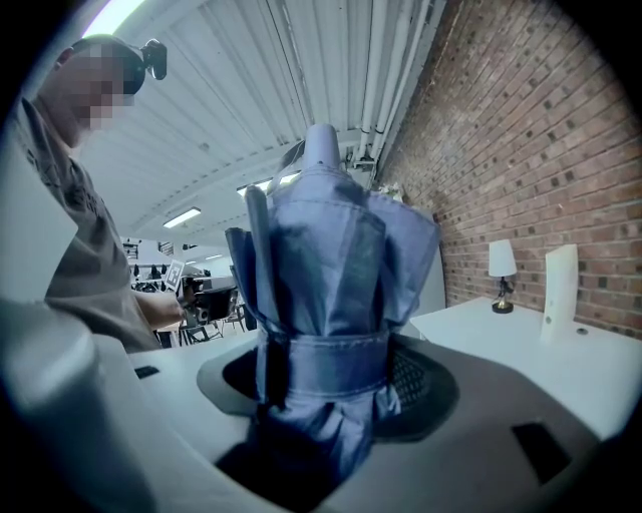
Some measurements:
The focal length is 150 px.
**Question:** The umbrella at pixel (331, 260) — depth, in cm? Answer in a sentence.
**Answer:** In this image, the depth of the umbrella at pixel (331, 260) is roughly 7.3 cm.

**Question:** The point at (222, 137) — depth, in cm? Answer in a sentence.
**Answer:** In this image, the depth of the point at (222, 137) is roughly 137.4 cm.

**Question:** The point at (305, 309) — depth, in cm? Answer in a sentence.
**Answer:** In this image, the depth of the point at (305, 309) is roughly 7.4 cm.

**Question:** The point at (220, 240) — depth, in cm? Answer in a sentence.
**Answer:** In this image, the depth of the point at (220, 240) is roughly 398.7 cm.

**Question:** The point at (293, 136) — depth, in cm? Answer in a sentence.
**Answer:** In this image, the depth of the point at (293, 136) is roughly 169.3 cm.

